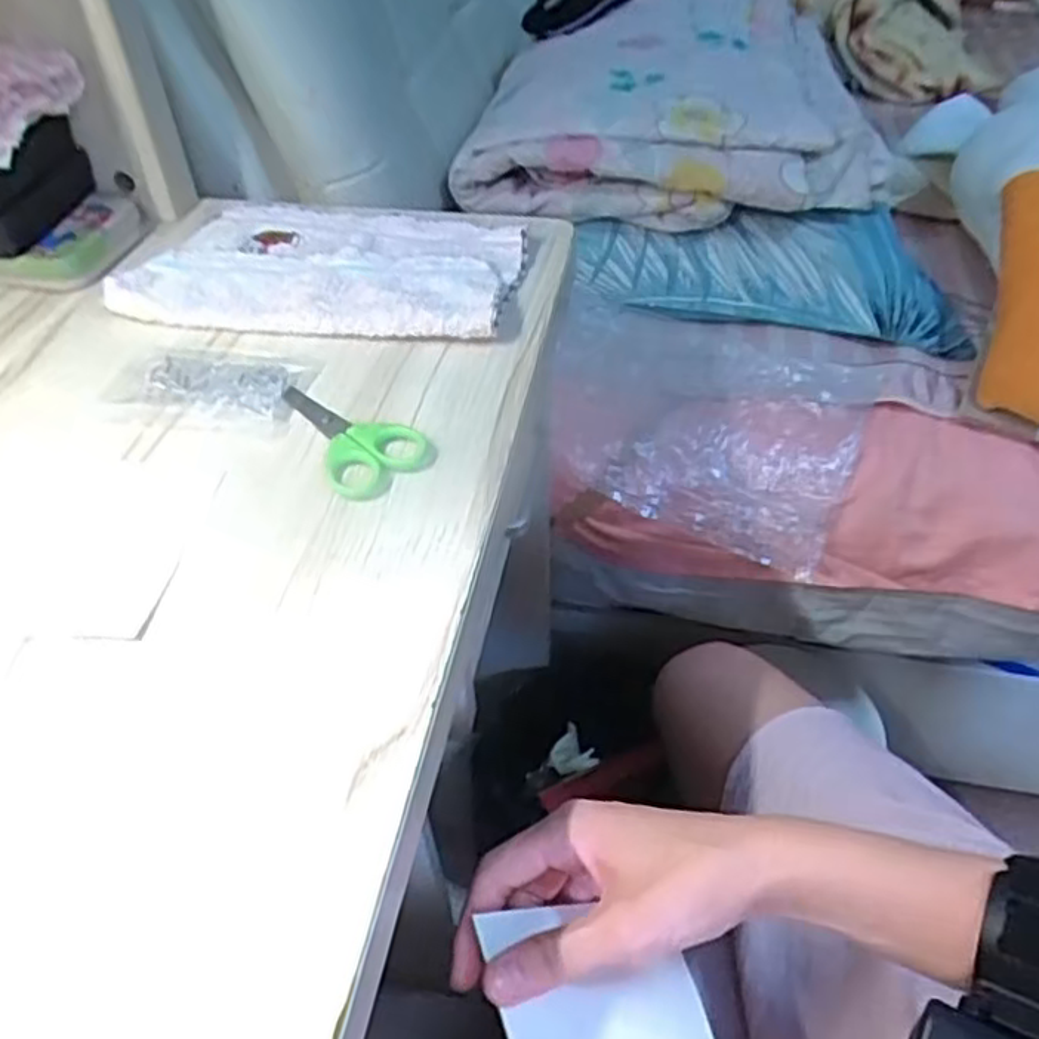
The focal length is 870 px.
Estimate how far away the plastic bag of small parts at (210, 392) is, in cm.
44.8
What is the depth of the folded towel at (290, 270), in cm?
52.9
